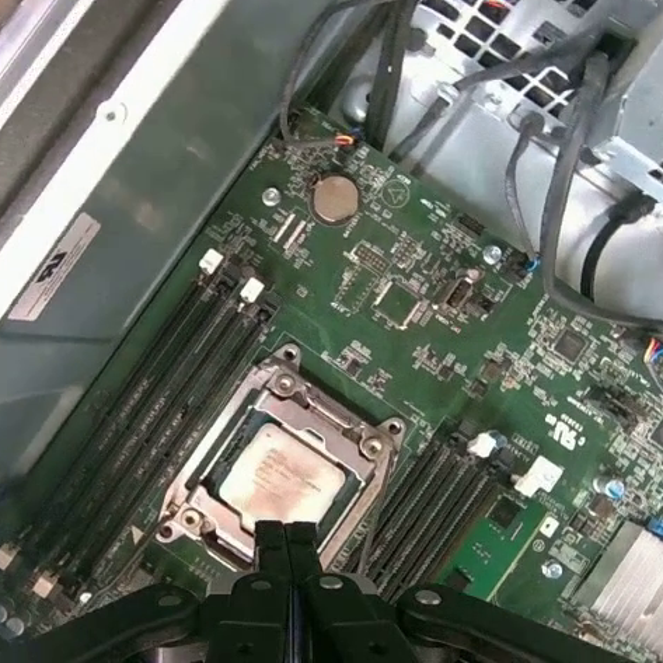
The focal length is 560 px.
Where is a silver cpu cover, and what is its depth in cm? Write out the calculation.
Location: (286, 456)
Edge pixels: (225, 561), (335, 401)
Span in pixels = sqrt((335 - 225)**2 + (561 - 401)**2) = 194 px
Actual span ~ 8.2 cm
Distance = focal length * actual span / span in pixels = 560 * 8.2 / 194 = 23.7 cm
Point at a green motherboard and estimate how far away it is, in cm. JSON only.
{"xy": [419, 323], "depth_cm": 24.4}
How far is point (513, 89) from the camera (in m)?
0.25
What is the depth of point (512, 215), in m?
0.26
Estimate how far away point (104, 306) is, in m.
0.19
